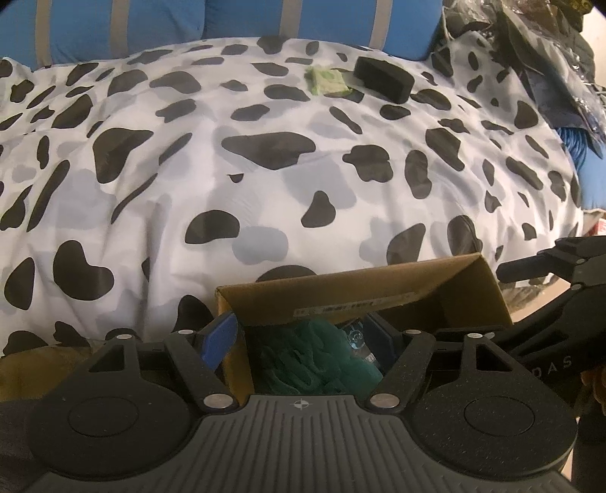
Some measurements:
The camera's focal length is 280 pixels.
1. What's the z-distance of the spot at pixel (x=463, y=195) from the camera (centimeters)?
The depth of the spot at pixel (x=463, y=195) is 31.9 centimeters.
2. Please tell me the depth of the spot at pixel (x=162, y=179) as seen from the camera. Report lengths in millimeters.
Measured from the camera, the spot at pixel (x=162, y=179) is 228 millimeters away.
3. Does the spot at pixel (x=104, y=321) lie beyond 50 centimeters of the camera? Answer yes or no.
No.
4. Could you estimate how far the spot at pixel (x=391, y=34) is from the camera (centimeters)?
The estimated depth of the spot at pixel (x=391, y=34) from the camera is 52.2 centimeters.
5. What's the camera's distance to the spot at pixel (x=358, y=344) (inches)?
The camera is separated from the spot at pixel (x=358, y=344) by 12.6 inches.
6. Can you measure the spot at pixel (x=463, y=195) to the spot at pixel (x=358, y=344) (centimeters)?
The real-world distance between the spot at pixel (x=463, y=195) and the spot at pixel (x=358, y=344) is approximately 23.2 centimeters.
